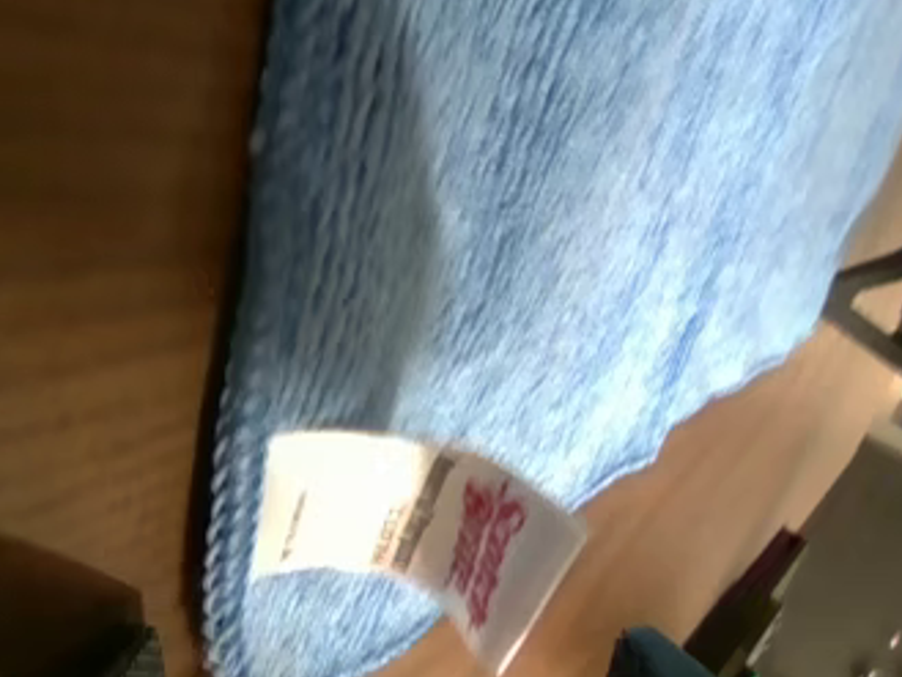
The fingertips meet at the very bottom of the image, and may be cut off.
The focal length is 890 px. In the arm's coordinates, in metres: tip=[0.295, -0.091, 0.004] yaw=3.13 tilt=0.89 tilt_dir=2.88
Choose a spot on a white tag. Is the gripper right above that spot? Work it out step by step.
White tag: pixel (407, 508)
Spot straight below the gripper: (267, 596)
Gap right in the image: about 0.015 m
Gap up in the image: about 0.009 m
Image right, in the arm's axes = (cos(yaw), sin(yaw)) = (cos(3.13), sin(3.13)) = (-1.000, 0.012)
Image up, in the arm's axes = (-sin(yaw), cos(yaw)) = (-0.012, -1.000)
Move = gap right * image right + gap up * image up = 0.015 * (-1.000, 0.012) + 0.009 * (-0.012, -1.000) = (-0.015, -0.009) m
Target = tip + move = (0.295, -0.091) + (-0.015, -0.009) = (0.280, -0.100) m
Distance to move = sqrt((-0.015)^2 + (-0.009)^2) = 0.017 m
Lined up (within 0.02 m)? 0.017 < 0.02, so yes
